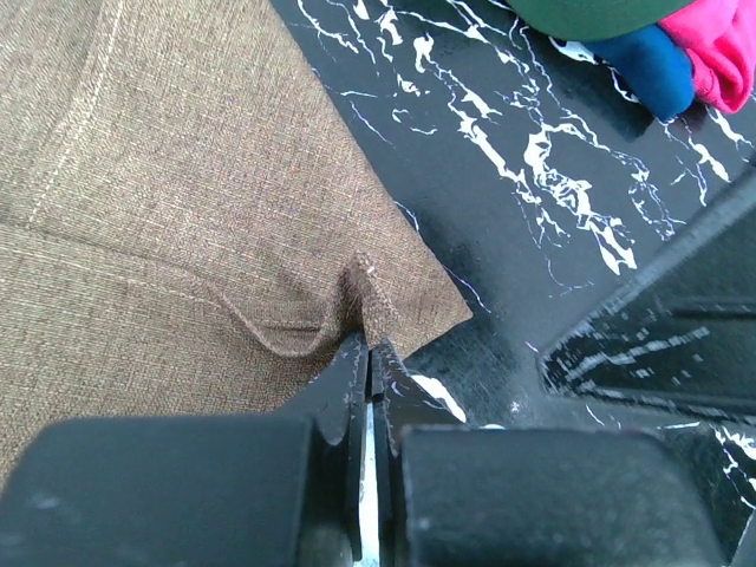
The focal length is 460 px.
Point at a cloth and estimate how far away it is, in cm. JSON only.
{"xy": [646, 58], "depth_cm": 25.3}
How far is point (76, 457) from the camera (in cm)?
3.2
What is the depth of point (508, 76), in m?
0.244
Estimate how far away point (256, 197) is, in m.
0.170
